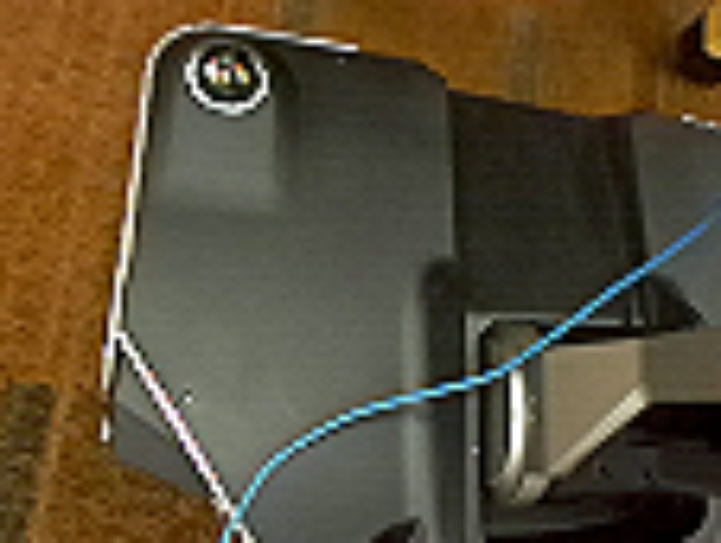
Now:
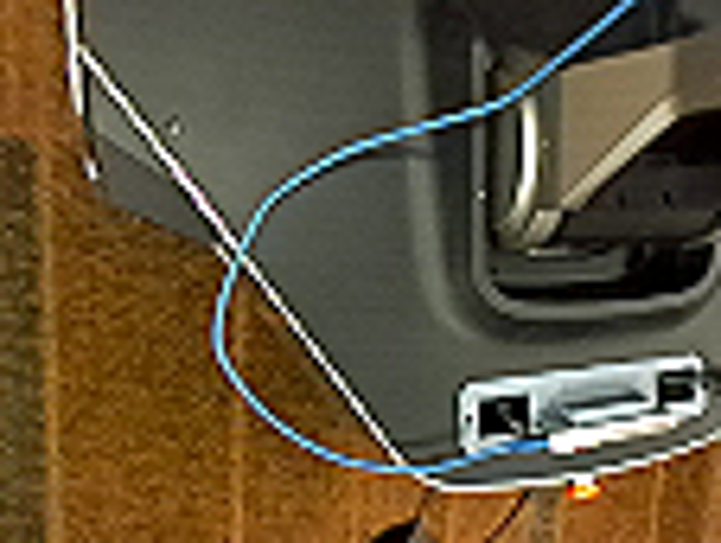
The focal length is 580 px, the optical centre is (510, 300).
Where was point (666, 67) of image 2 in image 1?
[636, 359]
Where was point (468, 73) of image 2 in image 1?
[463, 338]
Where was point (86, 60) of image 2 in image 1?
[123, 345]
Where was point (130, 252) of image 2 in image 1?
[127, 492]
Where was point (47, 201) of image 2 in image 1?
[56, 443]
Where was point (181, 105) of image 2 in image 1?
[200, 379]
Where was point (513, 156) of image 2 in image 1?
[503, 422]
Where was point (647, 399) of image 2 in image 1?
out of view
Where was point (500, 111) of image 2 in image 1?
[491, 383]
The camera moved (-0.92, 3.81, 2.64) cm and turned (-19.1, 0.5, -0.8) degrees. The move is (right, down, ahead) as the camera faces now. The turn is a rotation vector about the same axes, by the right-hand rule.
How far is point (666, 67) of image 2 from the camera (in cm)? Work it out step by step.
Same point in image 1: (636, 359)
Lens distortion: small
Without the rotation = (636, 359) rotated by (19.1, -0.5, 0.8) degrees = (634, 165)
Disparity in y = 165 - 67 = 98 px
Pixels from centre = 165 - 300 = -135 px
Depth = (focal length * move down - pixels from centre * move ahead) / disparity = (580 * 3.81 - (-135) * 2.64) / 98 = (2209.8 - (-356.4)) / 98 = 2566.2 / 98 = 26.2 cm
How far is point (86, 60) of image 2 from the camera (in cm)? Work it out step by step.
Same point in image 1: (123, 345)
Lens distortion: small
Without the rotation = (123, 345) rotated by (19.1, -0.5, 0.8) degrees = (104, 142)
Disparity in y = 142 - 60 = 82 px
Pixels from centre = 142 - 300 = -158 px
Depth = (focal length * move down - pixels from centre * move ahead) / disparity = (580 * 3.81 - (-158) * 2.64) / 82 = (2209.8 - (-417.12)) / 82 = 2626.92 / 82 = 32.0 cm
